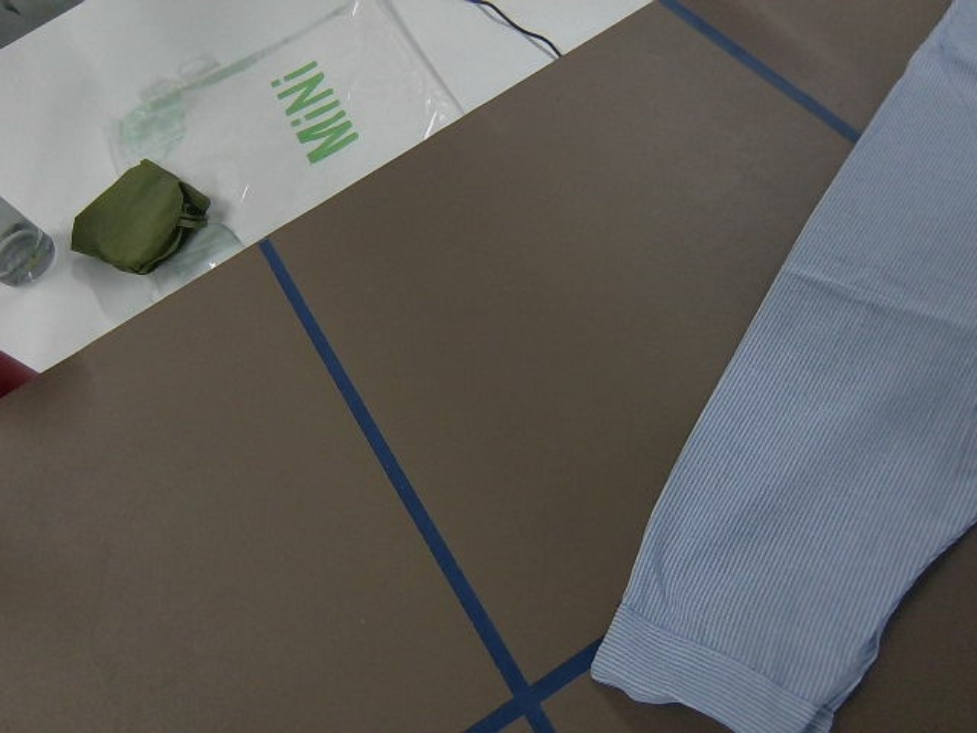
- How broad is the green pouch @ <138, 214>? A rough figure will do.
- 11 centimeters
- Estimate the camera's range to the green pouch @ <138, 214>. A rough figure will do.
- 72 centimeters
